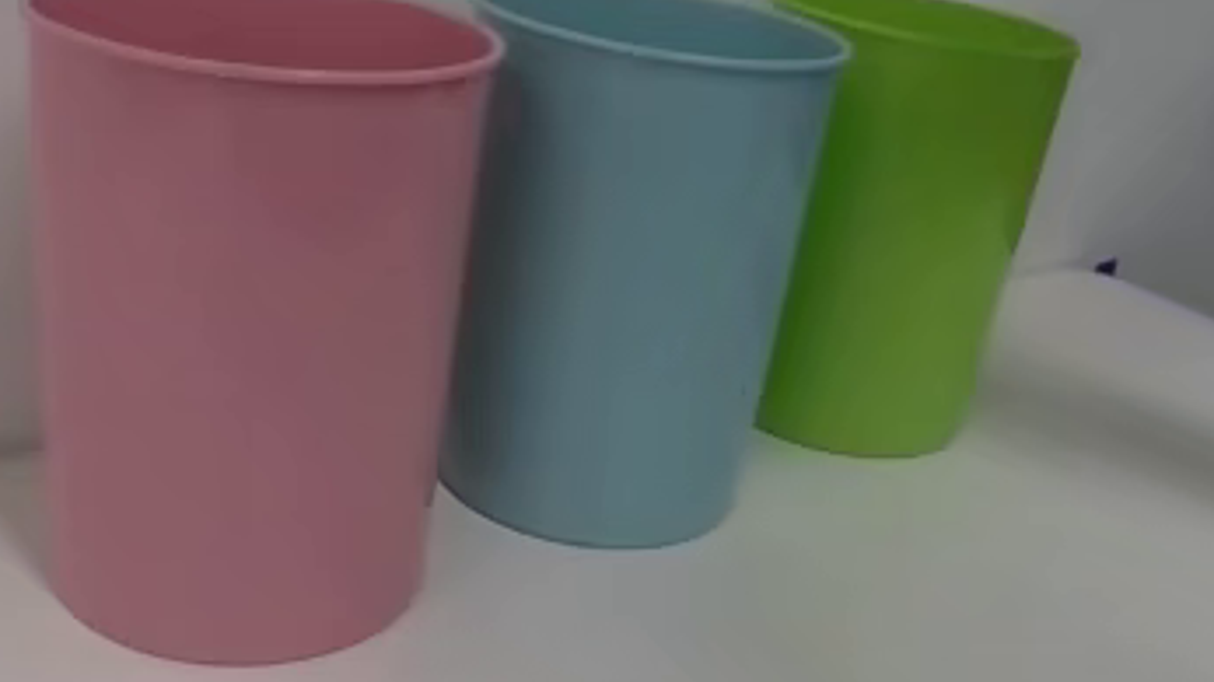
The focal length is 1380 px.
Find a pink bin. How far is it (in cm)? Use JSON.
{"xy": [246, 327], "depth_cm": 41.4}
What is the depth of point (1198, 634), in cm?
57.3
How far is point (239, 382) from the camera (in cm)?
42.5
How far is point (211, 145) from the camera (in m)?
0.39
